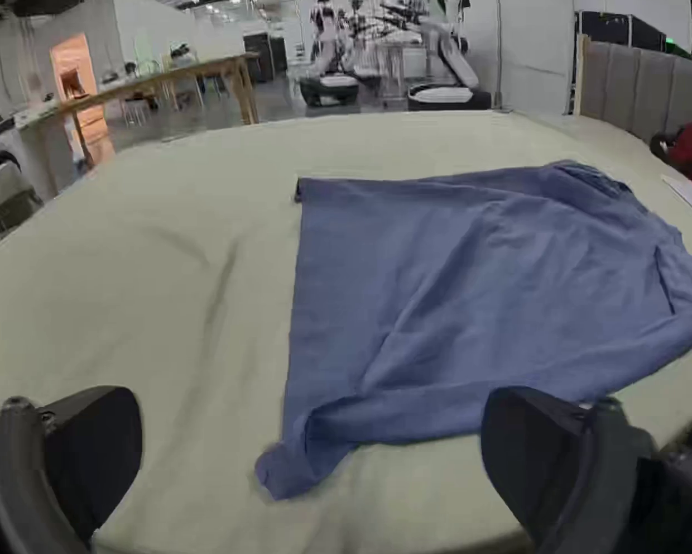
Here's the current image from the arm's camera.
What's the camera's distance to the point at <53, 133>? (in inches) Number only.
60.4
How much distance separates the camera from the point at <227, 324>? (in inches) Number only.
11.3
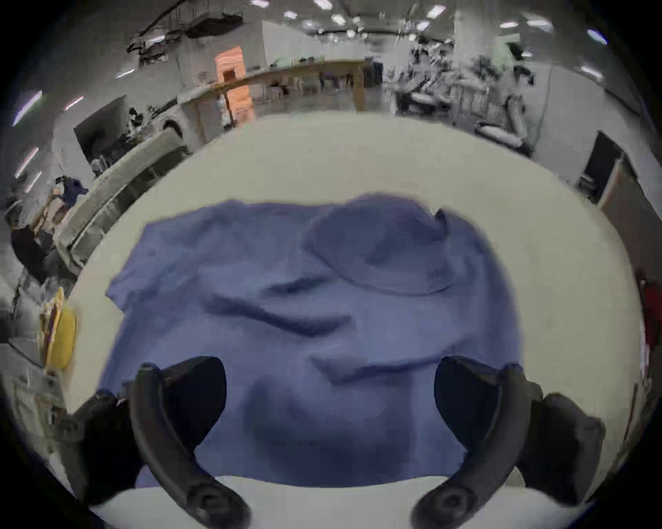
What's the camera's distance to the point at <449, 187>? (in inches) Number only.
10.4
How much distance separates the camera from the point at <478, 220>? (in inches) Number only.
8.4
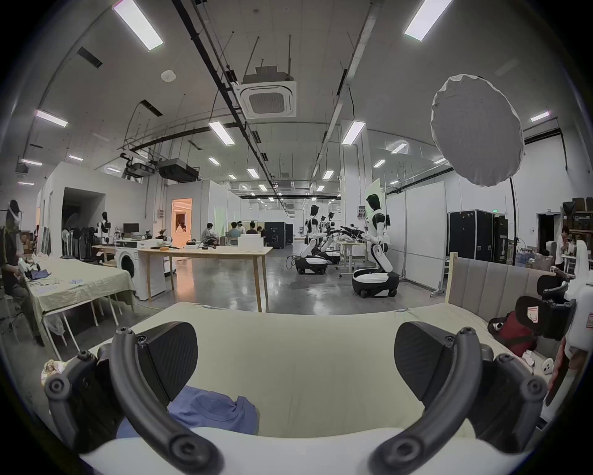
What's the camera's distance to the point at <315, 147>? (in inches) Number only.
287.4
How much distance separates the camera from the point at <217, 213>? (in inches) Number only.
273.1
